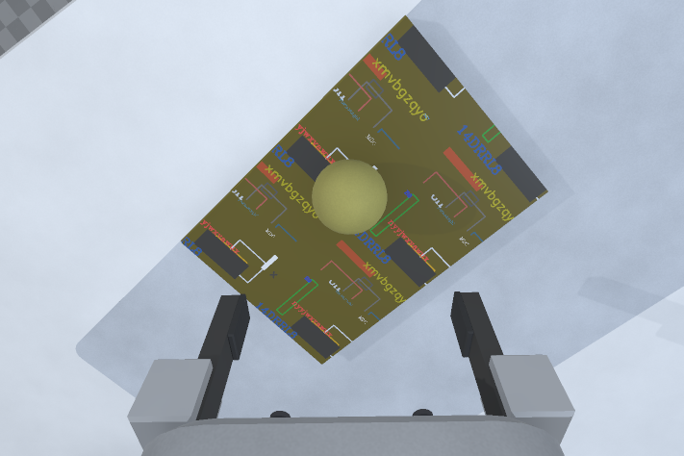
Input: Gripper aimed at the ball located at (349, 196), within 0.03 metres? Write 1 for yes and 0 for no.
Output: 1
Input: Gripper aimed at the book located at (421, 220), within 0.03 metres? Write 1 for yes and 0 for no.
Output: 0
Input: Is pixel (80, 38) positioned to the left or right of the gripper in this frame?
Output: left
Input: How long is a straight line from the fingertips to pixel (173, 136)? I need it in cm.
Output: 15.9 centimetres
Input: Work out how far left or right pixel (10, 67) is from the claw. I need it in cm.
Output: 19.0 centimetres left
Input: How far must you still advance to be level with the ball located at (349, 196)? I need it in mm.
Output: 60 millimetres
